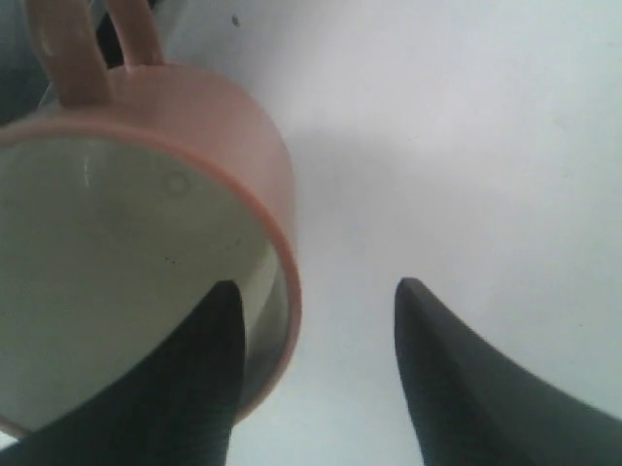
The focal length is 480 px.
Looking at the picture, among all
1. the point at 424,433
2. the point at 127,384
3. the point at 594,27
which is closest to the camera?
the point at 127,384

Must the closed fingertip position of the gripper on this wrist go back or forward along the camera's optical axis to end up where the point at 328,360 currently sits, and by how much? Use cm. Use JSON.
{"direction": "forward", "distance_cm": 8.0}

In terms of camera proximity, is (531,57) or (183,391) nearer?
(183,391)

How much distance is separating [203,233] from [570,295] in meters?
0.14

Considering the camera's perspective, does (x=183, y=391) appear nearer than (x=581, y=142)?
Yes

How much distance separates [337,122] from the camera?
18.8 centimetres

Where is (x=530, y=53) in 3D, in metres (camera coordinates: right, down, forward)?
(0.080, -0.058, 0.175)

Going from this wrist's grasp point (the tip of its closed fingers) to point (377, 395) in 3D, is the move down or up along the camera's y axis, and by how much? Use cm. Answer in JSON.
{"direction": "down", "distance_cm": 4.1}

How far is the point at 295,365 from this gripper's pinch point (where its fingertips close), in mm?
88

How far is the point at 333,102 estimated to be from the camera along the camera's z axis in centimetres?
18.8

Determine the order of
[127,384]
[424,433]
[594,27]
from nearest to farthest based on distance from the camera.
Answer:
[127,384], [424,433], [594,27]

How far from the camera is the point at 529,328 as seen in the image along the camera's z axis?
0.610ft

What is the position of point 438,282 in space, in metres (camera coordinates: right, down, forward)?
(0.051, 0.027, 0.190)

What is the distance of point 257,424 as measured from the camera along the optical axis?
0.681 ft

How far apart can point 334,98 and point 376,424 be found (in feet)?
0.44

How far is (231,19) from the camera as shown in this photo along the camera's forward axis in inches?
7.48

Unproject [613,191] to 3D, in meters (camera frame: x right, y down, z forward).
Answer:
(0.110, -0.008, 0.176)

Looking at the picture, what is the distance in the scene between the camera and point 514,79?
17.7 cm

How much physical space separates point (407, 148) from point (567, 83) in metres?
0.06

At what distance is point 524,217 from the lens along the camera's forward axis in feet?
0.60

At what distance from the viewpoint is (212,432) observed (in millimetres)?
102

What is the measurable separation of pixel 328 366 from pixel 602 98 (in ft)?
0.48

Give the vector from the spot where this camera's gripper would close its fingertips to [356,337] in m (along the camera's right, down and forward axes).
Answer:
(0.018, 0.017, 0.077)

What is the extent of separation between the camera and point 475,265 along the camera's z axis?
18.7cm

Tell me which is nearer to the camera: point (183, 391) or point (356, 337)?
point (183, 391)

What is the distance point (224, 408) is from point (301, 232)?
0.09 meters
